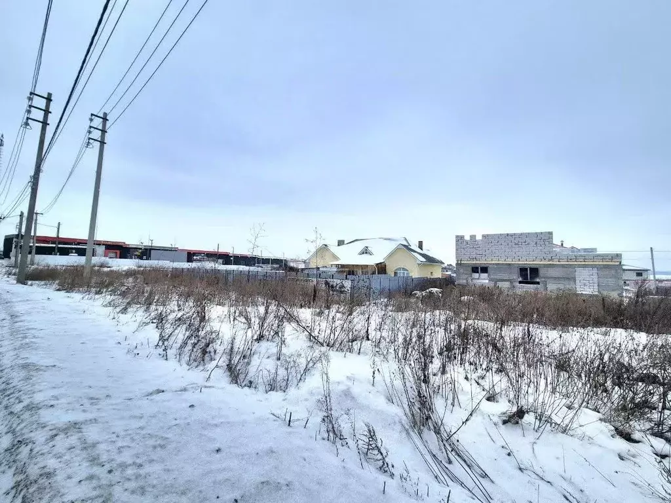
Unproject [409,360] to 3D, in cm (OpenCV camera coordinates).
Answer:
(111, 162, 423)

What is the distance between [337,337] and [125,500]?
3.92 m

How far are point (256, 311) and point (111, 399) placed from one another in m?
3.99

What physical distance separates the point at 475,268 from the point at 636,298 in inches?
765

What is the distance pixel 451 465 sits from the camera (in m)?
2.25

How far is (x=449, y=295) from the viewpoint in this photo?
1147 cm

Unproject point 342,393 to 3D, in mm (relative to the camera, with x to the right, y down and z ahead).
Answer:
(75, 1549, 3094)

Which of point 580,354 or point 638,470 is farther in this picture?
point 580,354

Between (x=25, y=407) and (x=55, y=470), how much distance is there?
1.17 meters

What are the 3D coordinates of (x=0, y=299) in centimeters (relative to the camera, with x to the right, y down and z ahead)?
(-969, 139, 823)

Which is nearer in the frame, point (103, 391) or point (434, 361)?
point (103, 391)

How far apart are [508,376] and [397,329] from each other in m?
2.41

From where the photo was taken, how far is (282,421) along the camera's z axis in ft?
8.09

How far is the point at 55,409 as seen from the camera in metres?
2.23

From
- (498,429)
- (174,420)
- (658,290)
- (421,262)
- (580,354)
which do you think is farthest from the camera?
(421,262)

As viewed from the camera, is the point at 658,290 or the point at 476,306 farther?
the point at 658,290

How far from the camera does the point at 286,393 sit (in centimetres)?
317

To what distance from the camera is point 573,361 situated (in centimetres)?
407

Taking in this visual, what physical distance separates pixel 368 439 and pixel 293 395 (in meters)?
1.02

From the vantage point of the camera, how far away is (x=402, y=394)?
3260 mm

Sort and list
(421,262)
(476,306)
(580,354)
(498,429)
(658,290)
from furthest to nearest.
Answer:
(421,262) → (658,290) → (476,306) → (580,354) → (498,429)

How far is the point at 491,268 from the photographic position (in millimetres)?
26953

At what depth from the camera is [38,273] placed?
16.3 metres
